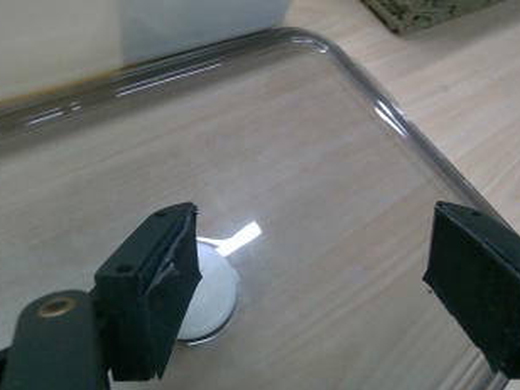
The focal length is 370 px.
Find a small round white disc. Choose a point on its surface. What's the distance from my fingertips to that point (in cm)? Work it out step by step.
Where the fingertips would meet: pixel (310, 227), depth ≈ 11.4 cm
Small round white disc: pixel (210, 292), depth ≈ 13.3 cm
Forward = object depth - fingertip depth = 13.3 - 11.4 = 1.9 cm
Right of the fingertips ≈ -3.5 cm
Down from the fingertips ≈ 2.5 cm
Total distance = √(forward² + right² + down²) = √(1.9² + (-3.5)² + 2.5²) = 4.7 cm
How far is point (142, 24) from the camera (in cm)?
15.6
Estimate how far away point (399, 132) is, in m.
0.20
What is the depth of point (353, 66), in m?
0.22
